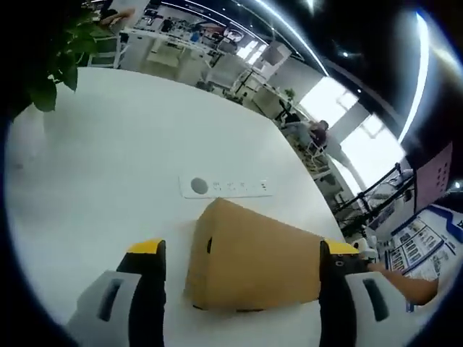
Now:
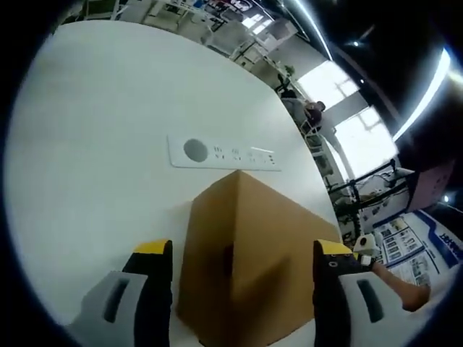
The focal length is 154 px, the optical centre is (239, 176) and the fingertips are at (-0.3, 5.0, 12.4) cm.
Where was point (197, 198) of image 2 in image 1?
[199, 218]
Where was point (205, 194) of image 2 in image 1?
[203, 214]
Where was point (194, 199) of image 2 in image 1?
[199, 219]
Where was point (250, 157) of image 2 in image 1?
[243, 187]
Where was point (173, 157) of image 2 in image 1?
[183, 191]
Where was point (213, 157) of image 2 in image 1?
[212, 190]
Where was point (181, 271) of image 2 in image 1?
[187, 271]
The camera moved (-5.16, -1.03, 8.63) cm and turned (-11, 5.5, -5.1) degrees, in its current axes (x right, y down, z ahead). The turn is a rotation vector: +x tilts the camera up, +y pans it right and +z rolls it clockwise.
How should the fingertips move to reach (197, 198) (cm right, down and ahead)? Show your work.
Match in image 1: (199, 218)
Lens distortion: too large to triangulate
Depth by eye: about 18.5 cm
Right of the camera: about -5.3 cm
Down from the camera: about 2.7 cm
Offset = (right, down, depth) - fingertips = (-5.3, 2.7, 18.5) - (-0.3, 5.0, 12.4) = (-5.0, -2.3, 6.1) cm
Between the fingers? no
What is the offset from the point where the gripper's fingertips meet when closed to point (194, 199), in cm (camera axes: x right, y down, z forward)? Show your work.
Match in image 1: (199, 219)
Lens distortion: too large to triangulate
Depth by eye: about 18.9 cm
Right of the camera: about -5.7 cm
Down from the camera: about 2.9 cm
Offset = (right, down, depth) - fingertips = (-5.7, 2.9, 18.9) - (-0.3, 5.0, 12.4) = (-5.4, -2.1, 6.5) cm
Between the fingers? no
